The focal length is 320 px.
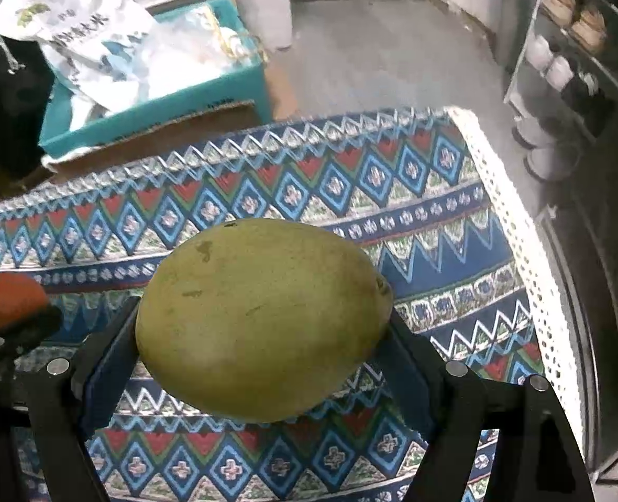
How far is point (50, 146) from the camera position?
0.331 meters

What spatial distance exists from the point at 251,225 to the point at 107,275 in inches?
8.66

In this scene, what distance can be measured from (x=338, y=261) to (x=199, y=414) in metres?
0.185

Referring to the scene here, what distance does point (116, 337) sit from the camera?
3.12 inches

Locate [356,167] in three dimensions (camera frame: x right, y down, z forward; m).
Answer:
(0.042, -0.070, 0.268)

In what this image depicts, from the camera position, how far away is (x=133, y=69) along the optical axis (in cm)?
36.8

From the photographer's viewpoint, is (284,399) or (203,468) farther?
(203,468)

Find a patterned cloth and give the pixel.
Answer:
[323, 204]

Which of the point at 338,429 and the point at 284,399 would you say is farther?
the point at 338,429

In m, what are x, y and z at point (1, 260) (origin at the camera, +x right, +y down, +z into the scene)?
(-0.321, 0.021, 0.227)

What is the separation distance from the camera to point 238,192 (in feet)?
0.864

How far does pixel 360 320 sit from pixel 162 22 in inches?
24.48

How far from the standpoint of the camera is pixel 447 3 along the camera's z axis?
1132mm

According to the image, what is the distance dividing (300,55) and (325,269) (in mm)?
1102

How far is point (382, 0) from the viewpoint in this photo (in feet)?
3.867

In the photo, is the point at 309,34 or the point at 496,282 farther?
the point at 309,34

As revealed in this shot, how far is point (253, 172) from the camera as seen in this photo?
26.6cm

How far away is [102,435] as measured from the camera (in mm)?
186
